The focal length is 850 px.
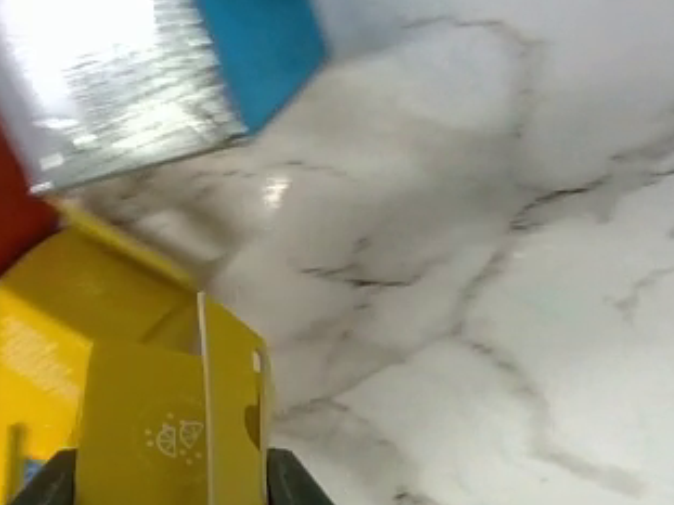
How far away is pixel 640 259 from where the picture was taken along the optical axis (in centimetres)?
16.8

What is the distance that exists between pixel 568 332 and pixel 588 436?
0.03m

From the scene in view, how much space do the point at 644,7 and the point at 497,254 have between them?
0.170ft

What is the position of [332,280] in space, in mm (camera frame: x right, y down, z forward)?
(-1, 7, 194)

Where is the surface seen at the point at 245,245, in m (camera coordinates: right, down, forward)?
(-0.021, -0.001, 0.197)

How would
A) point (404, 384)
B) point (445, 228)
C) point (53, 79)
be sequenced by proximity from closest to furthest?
1. point (53, 79)
2. point (445, 228)
3. point (404, 384)

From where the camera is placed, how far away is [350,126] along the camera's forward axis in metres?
0.17

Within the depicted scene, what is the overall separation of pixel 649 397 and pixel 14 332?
0.460 ft

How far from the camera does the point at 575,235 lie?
0.17 meters

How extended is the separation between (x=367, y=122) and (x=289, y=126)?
17 millimetres

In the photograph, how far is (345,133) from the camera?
17.5 centimetres

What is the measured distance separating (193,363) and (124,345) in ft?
0.04

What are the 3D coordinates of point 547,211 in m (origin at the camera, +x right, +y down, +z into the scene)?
(0.039, -0.007, 0.169)

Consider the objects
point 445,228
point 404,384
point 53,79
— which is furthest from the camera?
point 404,384

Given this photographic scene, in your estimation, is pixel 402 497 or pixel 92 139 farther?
pixel 402 497

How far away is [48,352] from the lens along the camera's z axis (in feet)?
0.62

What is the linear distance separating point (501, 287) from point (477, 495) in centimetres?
6.2

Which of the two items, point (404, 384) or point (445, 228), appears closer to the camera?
point (445, 228)

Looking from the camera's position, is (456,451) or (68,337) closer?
(68,337)

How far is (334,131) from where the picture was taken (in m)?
0.17

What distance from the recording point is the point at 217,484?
126 millimetres

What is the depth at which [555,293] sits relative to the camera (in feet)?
0.58

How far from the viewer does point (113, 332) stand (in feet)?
0.61
